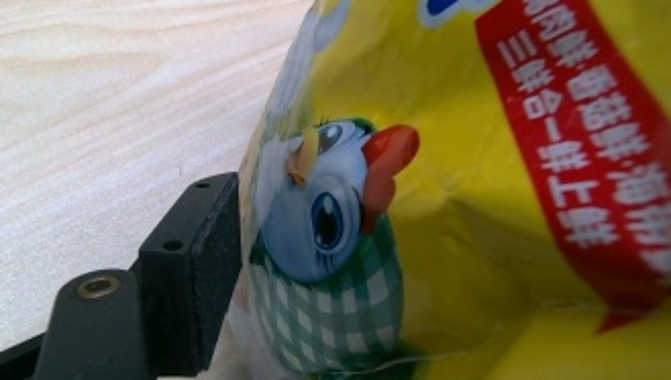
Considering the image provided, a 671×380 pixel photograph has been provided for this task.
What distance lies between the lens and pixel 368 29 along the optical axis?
67mm

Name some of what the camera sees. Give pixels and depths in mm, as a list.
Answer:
- pouch (506,217): 45 mm

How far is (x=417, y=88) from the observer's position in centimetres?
6.3

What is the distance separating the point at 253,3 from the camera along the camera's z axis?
222mm

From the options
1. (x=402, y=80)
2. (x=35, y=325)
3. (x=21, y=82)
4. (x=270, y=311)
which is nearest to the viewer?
(x=402, y=80)

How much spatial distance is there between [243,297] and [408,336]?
0.06 meters

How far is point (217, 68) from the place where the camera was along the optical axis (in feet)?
0.63

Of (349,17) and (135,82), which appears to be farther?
(135,82)

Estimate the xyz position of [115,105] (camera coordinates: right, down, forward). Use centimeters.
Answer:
(-8.2, -3.1, 16.3)

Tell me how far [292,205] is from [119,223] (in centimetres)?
8.8

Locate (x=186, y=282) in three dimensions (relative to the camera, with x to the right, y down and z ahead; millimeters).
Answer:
(-25, 15, 72)

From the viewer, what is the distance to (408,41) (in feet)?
0.21

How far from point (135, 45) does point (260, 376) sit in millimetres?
140

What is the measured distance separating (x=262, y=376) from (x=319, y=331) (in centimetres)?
4.8

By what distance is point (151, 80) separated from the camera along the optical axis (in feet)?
0.57

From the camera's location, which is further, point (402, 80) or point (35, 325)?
point (35, 325)

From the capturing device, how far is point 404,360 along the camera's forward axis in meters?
0.06

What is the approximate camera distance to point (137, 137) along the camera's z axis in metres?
0.16
